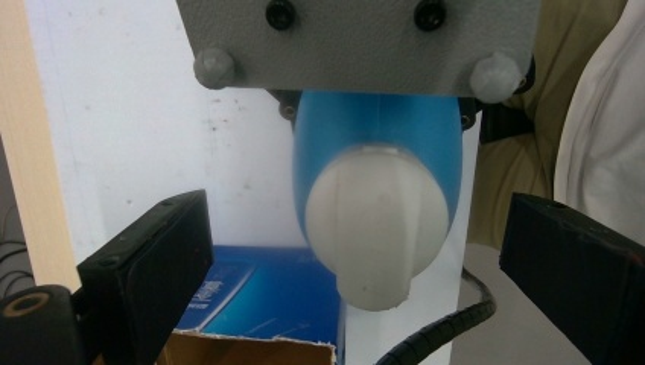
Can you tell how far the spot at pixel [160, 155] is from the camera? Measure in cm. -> approximately 39 cm
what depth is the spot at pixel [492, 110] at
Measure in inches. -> approximately 20 in
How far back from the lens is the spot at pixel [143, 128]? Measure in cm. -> approximately 39 cm
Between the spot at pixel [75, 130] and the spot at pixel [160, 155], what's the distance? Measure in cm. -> approximately 11 cm
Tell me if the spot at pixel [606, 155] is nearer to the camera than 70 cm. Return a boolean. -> true
